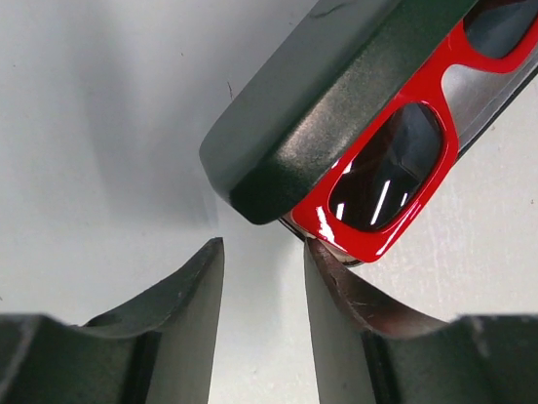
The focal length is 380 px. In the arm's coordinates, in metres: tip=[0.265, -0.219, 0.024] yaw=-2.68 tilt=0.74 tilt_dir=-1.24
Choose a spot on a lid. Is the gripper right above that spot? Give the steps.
Lid: at (386, 14)
Going straight down, the gripper lands at: (259, 228)
Error right in the image ≈ 0.020 m
Error up in the image ≈ 0.064 m
Image right, in the arm's axes = (cos(yaw), sin(yaw)) = (cos(-2.68), sin(-2.68)) = (-0.895, -0.445)
Image up, in the arm's axes = (-sin(yaw), cos(yaw)) = (0.445, -0.895)
Move = error right × image right + error up × image up = 0.020 × (-0.895, -0.445) + 0.064 × (0.445, -0.895) = (0.011, -0.066) m
New position = tip + move = (0.265, -0.219) + (0.011, -0.066) = (0.276, -0.285) m
Distance to move = √(0.011² + (-0.066)²) = 0.067 m
Lined up (within 0.02 m)? 0.067 ≥ 0.02, so no
